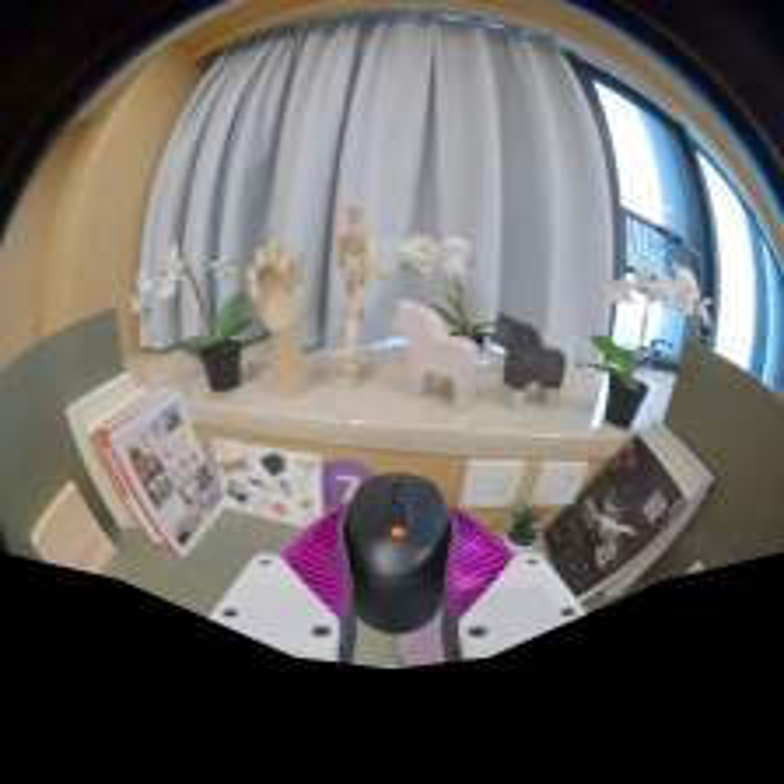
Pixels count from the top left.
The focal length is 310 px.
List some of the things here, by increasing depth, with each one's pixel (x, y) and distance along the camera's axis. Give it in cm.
- black book: [635, 498], 31.7 cm
- red and white book: [152, 446], 36.4 cm
- small green potted plant: [628, 393], 39.1 cm
- small green potted plant: [523, 537], 41.0 cm
- white wall socket: [558, 481], 42.9 cm
- wooden mannequin: [274, 281], 43.1 cm
- white wall socket: [484, 484], 43.8 cm
- black animal figurine: [526, 358], 44.4 cm
- pink horse figurine: [432, 351], 46.6 cm
- white sticker sheet: [278, 484], 47.8 cm
- white potted orchid: [453, 257], 48.0 cm
- white potted orchid: [218, 348], 48.3 cm
- wooden mannequin: [355, 243], 49.0 cm

